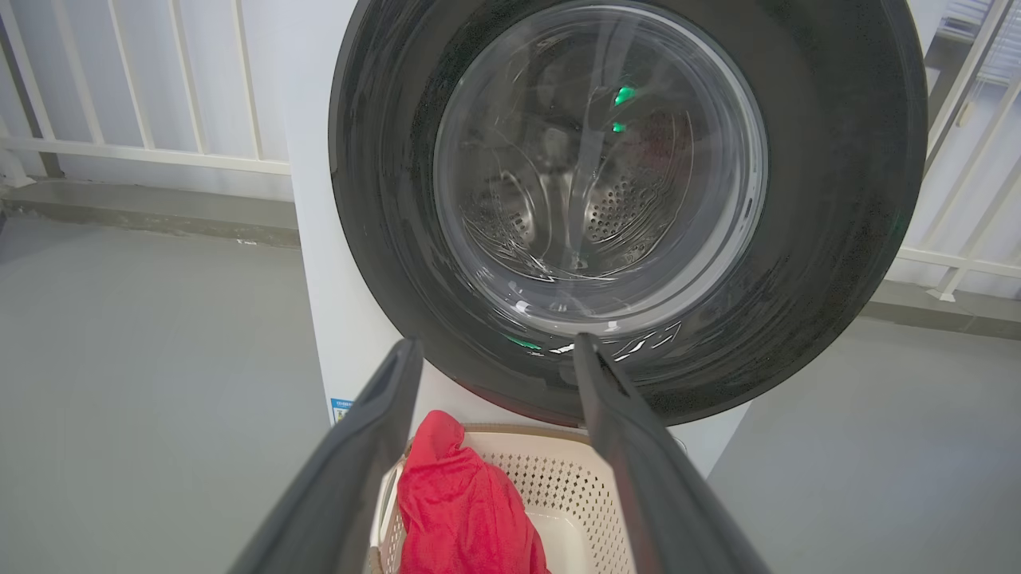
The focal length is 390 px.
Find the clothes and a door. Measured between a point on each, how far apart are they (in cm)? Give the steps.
Clothes: at (463, 510), depth: about 41.2 cm
Door: at (798, 198), depth: about 33.4 cm
Gap in the image plane: about 43.6 cm
Depth gap = 41.2 - 33.4 = 7.8 cm
Distance = sqrt(gap in the image plane^2 + depth gap^2) = sqrt(43.6^2 + 7.8^2) = 44.3 cm
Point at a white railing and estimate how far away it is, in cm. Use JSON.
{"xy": [159, 155], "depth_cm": 110.2}
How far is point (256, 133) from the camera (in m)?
1.09
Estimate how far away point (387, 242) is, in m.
0.40
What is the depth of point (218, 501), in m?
0.52
